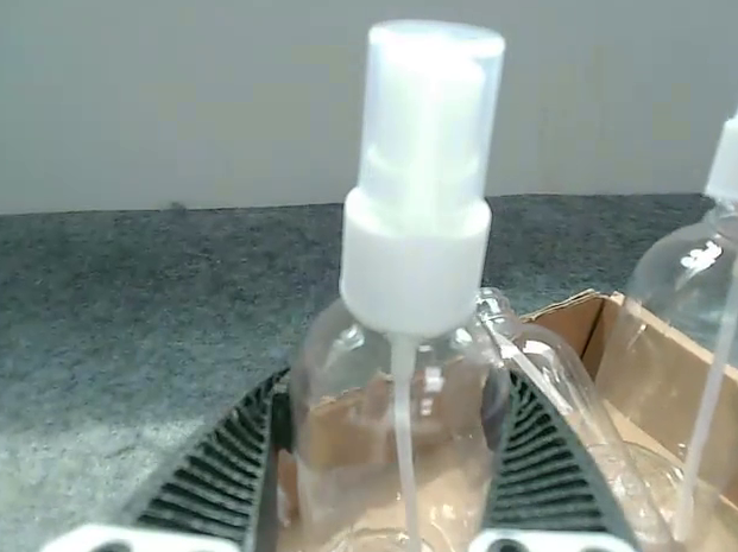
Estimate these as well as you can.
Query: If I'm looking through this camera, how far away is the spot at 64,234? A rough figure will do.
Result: 31cm.
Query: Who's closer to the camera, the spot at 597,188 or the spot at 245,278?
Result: The spot at 245,278.
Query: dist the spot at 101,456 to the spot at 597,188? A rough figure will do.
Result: 33cm.
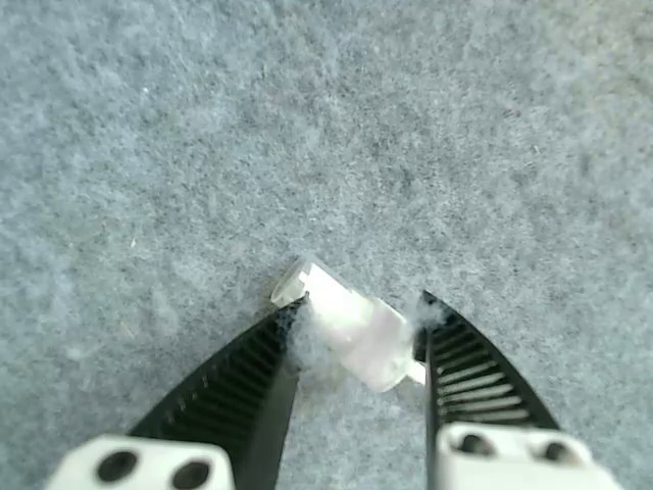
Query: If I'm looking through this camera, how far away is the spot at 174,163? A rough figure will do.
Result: 13cm.
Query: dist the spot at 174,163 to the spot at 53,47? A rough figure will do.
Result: 4cm.
